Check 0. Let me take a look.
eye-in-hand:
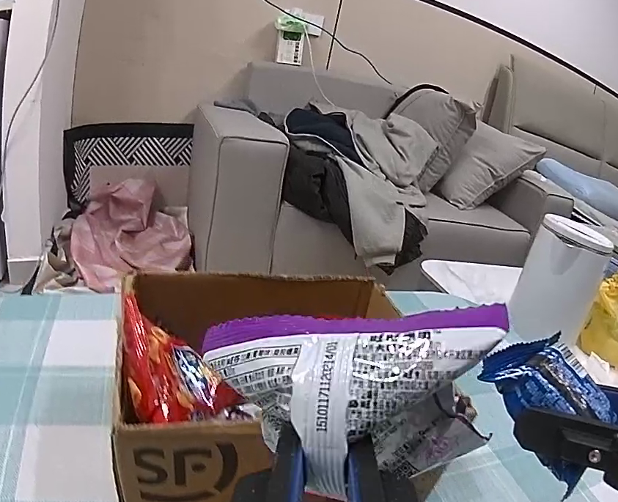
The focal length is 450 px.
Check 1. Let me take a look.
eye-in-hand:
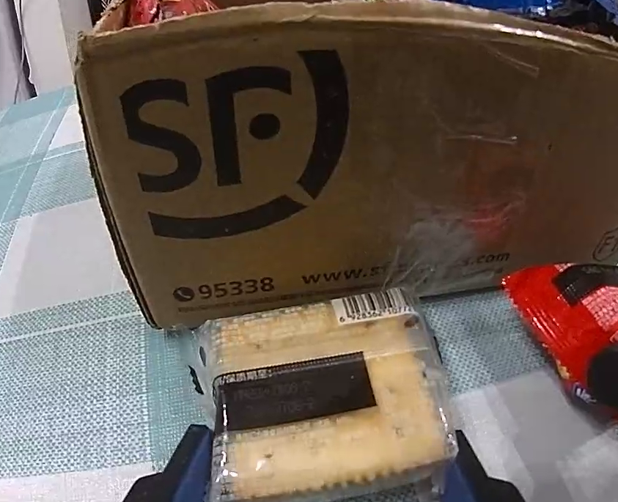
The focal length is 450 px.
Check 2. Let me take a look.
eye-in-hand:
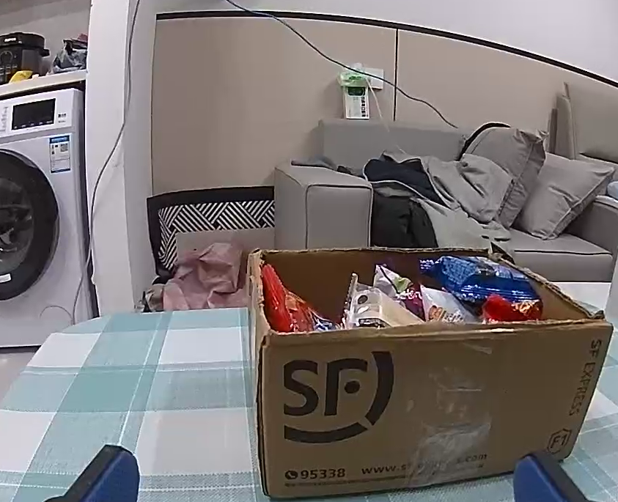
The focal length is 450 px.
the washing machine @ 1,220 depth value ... 144.4cm
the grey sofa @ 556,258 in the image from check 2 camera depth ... 148.2cm
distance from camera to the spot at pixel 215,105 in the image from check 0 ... 179.1cm
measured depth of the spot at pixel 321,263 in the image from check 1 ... 15.3cm
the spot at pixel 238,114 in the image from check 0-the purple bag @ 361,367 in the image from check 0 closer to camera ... the purple bag @ 361,367 in the image from check 0
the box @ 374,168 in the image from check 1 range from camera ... 13.0cm
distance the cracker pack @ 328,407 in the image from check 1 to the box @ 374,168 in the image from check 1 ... 7.1cm
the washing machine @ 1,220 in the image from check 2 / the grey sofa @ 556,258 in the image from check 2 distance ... 207.7cm
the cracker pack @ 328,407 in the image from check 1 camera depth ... 12.6cm
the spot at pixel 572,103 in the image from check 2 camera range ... 214.3cm
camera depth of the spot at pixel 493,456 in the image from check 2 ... 25.5cm
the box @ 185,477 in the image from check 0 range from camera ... 22.6cm
